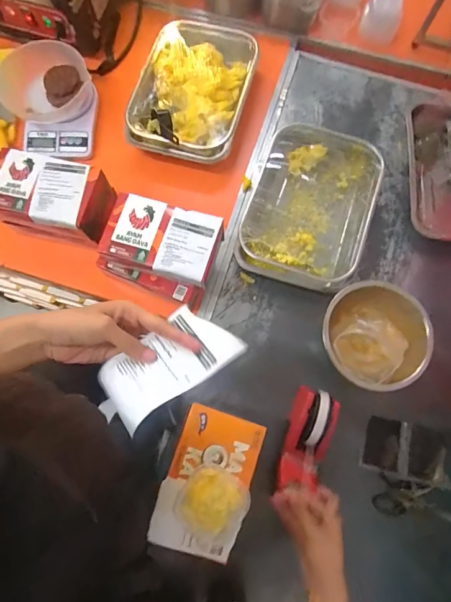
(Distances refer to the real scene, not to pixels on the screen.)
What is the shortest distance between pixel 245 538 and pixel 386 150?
775mm

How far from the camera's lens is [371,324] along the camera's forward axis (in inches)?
23.53

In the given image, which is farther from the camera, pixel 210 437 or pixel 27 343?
pixel 210 437

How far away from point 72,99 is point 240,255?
1.513 ft

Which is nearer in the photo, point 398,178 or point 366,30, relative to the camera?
point 398,178

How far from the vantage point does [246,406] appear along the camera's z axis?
638mm

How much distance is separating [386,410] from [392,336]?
0.442 feet

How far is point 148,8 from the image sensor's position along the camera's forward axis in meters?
0.87

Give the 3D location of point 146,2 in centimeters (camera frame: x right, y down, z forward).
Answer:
(-18.7, -71.0, 85.7)

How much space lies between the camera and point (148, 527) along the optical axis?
46.5 cm

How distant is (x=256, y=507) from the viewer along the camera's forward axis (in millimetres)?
622

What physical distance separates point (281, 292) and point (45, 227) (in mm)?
429

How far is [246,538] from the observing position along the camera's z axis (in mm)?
613

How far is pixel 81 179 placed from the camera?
1.932 feet

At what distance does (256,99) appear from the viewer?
82.3 centimetres

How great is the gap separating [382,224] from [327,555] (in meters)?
0.56

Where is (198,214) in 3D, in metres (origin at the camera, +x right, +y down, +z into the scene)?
(-0.043, -0.138, 0.575)

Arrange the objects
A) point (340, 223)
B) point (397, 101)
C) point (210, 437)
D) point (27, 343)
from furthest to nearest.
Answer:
point (397, 101) > point (340, 223) > point (210, 437) > point (27, 343)

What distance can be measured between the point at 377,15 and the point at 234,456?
944 mm

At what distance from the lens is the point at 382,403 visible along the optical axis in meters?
0.63

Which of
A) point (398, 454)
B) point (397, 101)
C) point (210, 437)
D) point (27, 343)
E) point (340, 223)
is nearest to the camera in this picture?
point (27, 343)

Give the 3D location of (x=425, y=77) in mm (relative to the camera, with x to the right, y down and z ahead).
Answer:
(446, -498, 802)

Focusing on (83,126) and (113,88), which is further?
(113,88)
